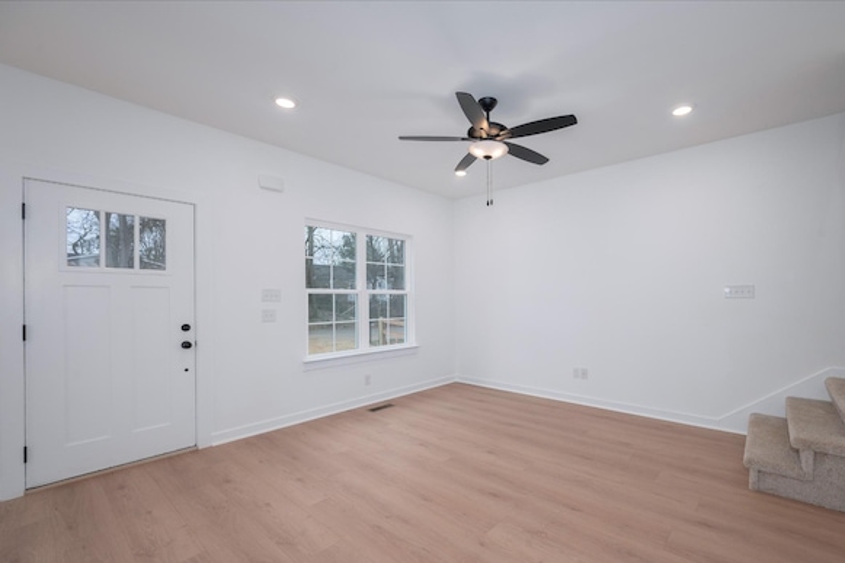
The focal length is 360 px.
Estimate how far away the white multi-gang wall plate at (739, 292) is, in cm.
357.9
